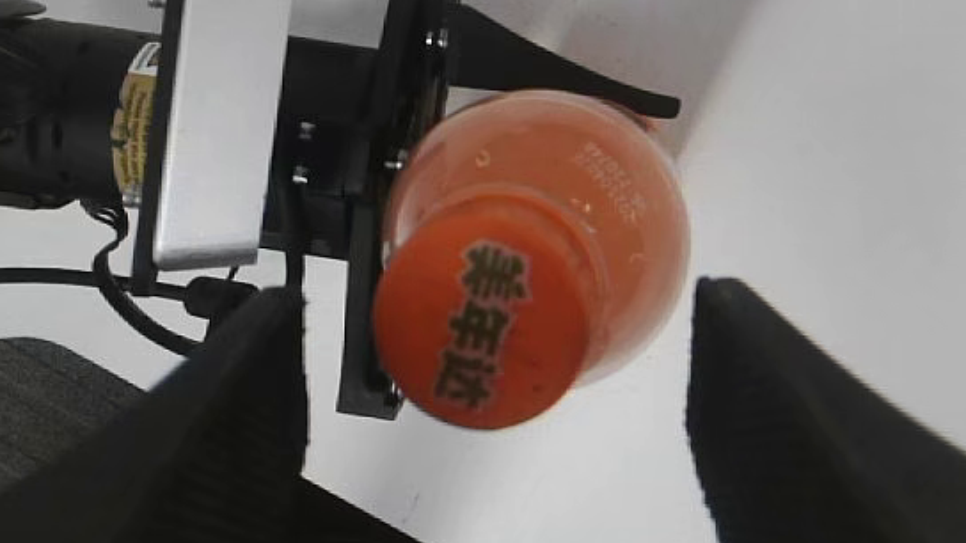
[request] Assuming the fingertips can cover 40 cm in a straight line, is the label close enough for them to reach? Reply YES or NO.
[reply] YES
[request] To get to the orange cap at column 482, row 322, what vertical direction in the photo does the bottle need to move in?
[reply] down
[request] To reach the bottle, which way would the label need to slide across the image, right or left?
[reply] right
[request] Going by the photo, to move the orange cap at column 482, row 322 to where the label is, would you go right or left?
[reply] left
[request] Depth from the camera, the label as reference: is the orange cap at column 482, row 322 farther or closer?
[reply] closer
